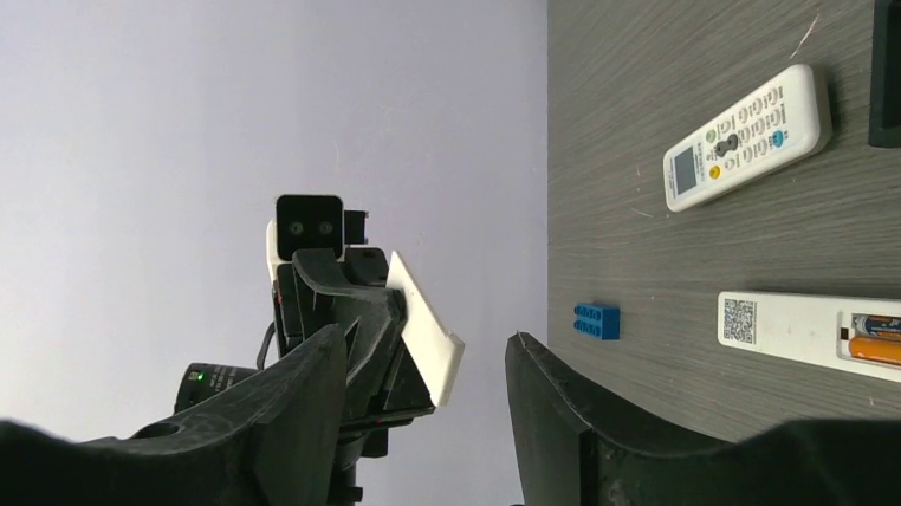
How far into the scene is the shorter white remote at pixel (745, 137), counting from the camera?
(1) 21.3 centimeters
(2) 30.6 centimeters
2
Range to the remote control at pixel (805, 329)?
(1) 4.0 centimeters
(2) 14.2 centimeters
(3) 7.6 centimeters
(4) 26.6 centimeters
4
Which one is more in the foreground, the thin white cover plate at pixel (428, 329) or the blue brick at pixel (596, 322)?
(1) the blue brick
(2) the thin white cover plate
2
